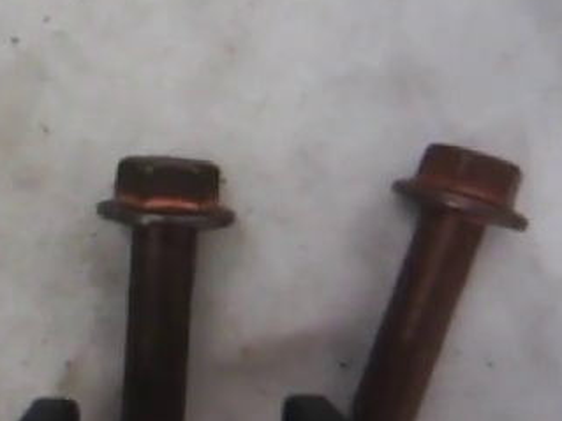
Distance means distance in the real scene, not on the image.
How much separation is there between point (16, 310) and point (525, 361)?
8.4 centimetres

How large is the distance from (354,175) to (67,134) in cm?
4.7

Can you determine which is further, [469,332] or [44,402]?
[469,332]

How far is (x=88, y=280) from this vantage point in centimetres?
13.4

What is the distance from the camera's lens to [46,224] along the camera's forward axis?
5.21 inches

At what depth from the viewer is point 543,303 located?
0.15 m

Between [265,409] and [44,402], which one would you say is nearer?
[44,402]

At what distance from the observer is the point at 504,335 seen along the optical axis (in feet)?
0.49

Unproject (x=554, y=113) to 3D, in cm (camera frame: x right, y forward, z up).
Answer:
(4.5, 15.1, 1.6)

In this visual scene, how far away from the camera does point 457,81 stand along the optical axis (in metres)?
0.15

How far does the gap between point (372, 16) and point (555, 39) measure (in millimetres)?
31

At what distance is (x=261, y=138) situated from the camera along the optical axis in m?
0.14

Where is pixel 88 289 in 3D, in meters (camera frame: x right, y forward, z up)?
(-0.030, 0.134, -0.013)

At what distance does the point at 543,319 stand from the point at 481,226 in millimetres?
26

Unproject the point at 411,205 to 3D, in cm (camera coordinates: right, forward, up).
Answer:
(2.1, 14.5, 0.1)

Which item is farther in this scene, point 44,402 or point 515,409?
point 515,409

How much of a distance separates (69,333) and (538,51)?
90 mm

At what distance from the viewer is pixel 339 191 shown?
0.468ft

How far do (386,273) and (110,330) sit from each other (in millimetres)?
46

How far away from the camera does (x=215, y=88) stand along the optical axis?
13.8 centimetres

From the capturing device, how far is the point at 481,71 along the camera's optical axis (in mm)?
148
